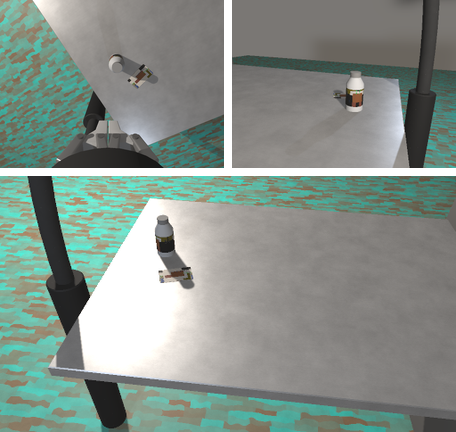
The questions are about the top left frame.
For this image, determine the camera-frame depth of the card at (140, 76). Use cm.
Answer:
49.4 centimetres
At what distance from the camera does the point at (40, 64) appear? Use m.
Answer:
1.105 metres
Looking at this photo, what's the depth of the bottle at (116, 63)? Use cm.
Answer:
36.8 centimetres
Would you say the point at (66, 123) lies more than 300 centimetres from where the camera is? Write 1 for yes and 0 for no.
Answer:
0
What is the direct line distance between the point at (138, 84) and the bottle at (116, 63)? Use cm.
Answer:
17.6 centimetres
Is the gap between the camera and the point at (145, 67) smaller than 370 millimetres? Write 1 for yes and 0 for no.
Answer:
0
